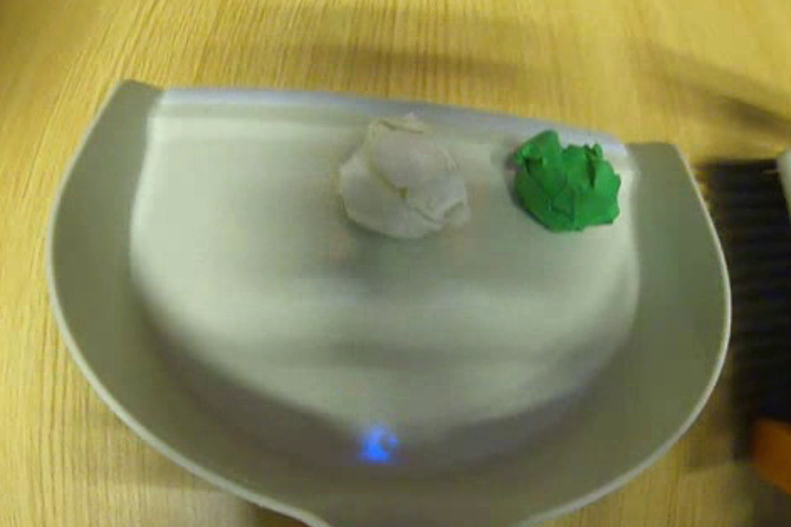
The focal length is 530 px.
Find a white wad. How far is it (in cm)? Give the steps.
Pixel: (403, 178)
Endpoints: (341, 202), (455, 159)
Apparent span = √((455 − 341)² + (202 − 159)²) = 122 px
Actual span ≈ 4.0 cm
Depth = focal length × actual span ÷ apparent span = 530 × 4.0 ÷ 122 = 17.4 cm
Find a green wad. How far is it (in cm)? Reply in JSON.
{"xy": [565, 182], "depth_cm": 17.3}
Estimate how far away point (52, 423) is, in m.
0.150
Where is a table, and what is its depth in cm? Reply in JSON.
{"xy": [39, 479], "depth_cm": 14.4}
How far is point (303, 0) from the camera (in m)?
0.205
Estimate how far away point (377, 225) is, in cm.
16.8
